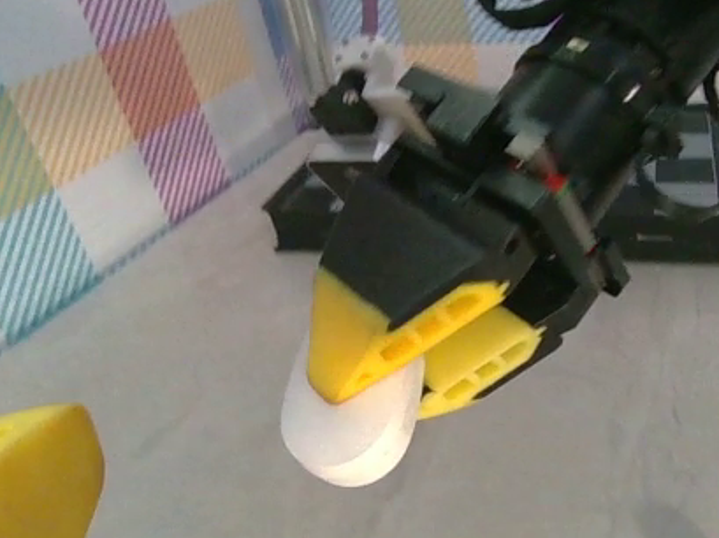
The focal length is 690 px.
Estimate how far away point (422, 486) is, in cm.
34.3
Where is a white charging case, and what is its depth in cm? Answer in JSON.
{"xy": [348, 424], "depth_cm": 20.8}
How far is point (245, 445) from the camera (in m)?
0.39
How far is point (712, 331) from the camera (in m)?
0.41
